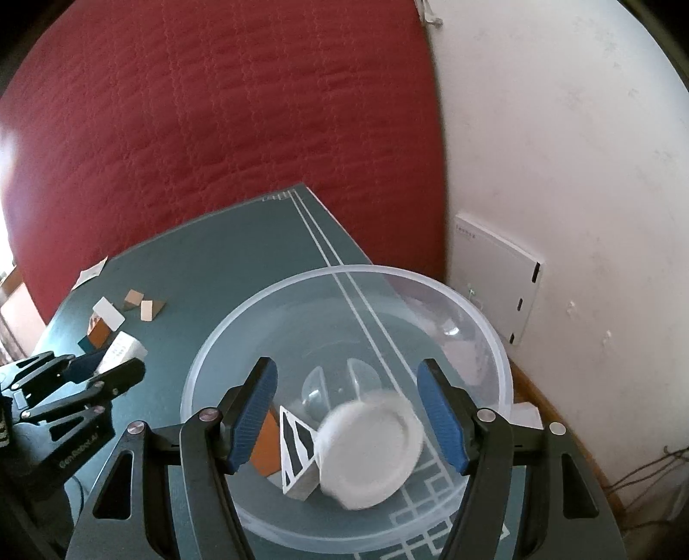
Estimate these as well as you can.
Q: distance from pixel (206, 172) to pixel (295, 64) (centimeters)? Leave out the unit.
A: 38.7
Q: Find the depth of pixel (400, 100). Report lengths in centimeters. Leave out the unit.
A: 65.4
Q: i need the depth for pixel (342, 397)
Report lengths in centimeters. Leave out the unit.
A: 17.9
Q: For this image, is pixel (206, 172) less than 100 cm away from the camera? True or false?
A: true
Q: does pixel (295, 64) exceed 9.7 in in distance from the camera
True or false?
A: true
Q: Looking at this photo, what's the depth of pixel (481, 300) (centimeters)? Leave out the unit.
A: 89.3
